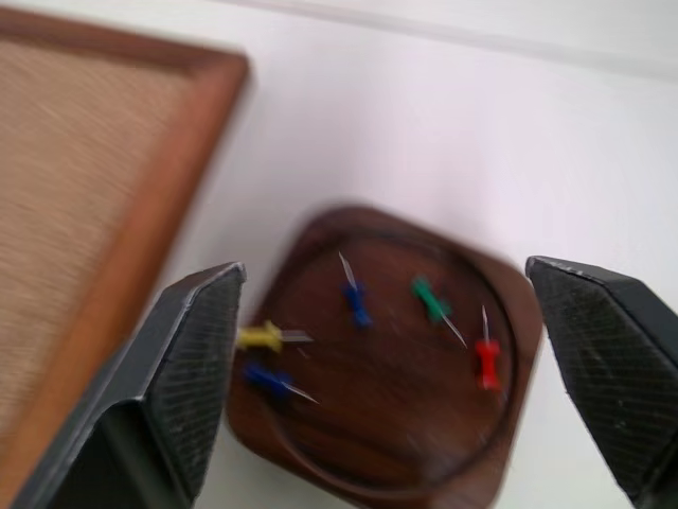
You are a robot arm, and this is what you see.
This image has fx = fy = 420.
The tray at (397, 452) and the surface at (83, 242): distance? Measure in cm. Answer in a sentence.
Going straight from the tray at (397, 452) to the surface at (83, 242) covers 13.6 centimeters.
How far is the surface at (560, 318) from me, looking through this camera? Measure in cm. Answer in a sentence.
The z-distance from the camera to the surface at (560, 318) is 8.8 centimeters.
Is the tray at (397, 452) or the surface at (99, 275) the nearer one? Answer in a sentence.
Measured from the camera, the closer of the tray at (397, 452) and the surface at (99, 275) is the tray at (397, 452).
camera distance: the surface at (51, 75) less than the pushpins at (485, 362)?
Nope
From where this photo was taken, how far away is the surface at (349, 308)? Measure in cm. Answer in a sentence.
From the lens, the surface at (349, 308) is about 15.0 centimeters away.
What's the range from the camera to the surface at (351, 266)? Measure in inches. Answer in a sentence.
In this image, the depth of the surface at (351, 266) is roughly 6.2 inches.
